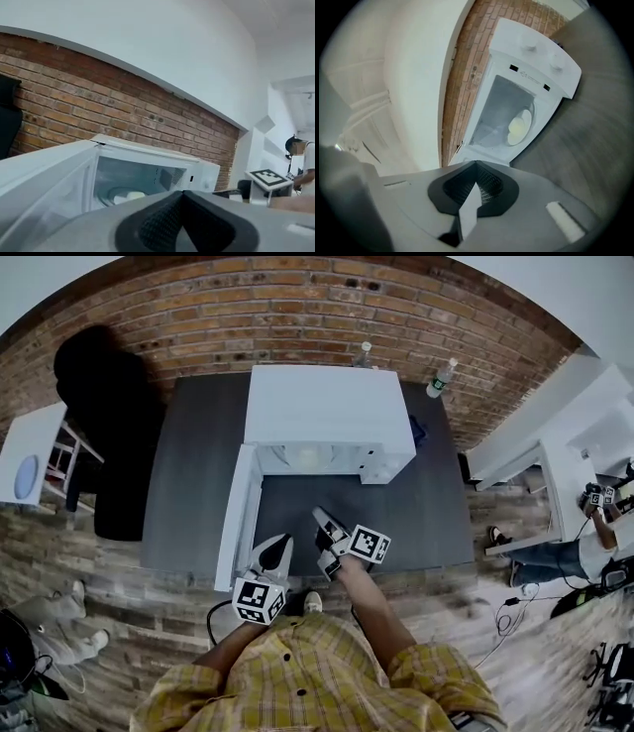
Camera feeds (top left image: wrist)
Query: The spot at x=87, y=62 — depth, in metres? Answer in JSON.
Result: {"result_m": 0.713}
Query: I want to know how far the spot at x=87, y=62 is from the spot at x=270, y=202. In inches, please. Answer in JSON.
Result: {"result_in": 40.3}
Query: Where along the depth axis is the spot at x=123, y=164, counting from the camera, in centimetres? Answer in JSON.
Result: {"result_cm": 57.0}
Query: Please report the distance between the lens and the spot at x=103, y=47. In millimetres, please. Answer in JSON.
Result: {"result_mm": 623}
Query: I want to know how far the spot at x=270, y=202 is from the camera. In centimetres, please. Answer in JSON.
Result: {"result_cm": 9.9}
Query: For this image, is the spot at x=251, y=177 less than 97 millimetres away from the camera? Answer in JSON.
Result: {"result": false}
